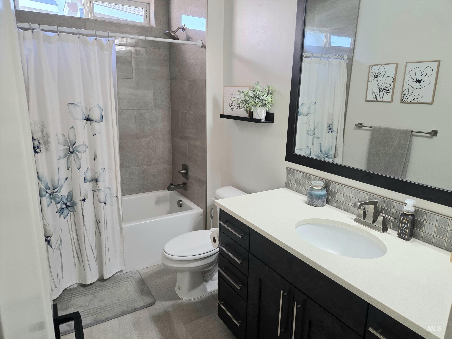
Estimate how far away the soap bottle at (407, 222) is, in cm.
133.1
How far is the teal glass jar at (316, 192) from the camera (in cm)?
173.7
